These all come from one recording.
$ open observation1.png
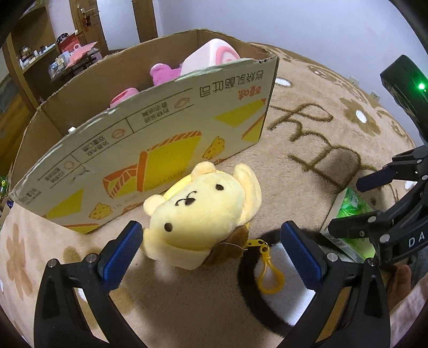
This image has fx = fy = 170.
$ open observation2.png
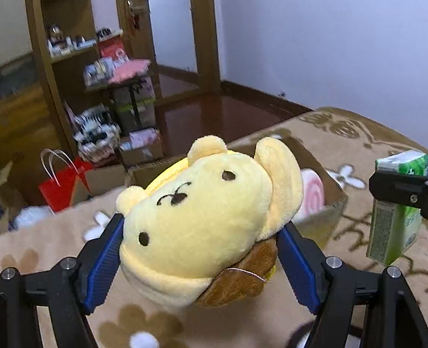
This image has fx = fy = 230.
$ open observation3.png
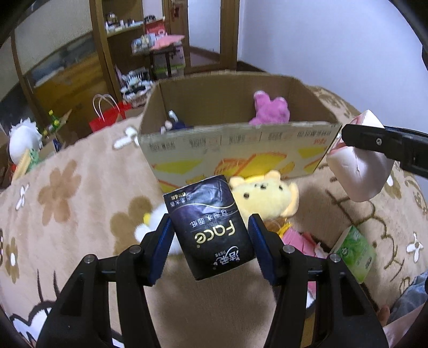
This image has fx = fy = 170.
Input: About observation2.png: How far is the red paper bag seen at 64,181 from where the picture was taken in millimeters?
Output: 706
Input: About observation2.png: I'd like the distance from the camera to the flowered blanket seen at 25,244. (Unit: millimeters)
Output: 304
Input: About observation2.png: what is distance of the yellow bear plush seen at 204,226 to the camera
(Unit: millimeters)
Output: 89
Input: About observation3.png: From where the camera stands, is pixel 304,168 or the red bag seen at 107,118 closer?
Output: pixel 304,168
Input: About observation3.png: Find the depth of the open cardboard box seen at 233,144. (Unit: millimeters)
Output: 180
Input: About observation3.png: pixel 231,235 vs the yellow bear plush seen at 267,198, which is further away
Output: yellow bear plush seen at 267,198
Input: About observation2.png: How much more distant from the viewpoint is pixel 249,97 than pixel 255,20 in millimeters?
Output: 477
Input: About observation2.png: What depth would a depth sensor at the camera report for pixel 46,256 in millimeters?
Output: 292
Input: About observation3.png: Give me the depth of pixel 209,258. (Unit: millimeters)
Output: 96
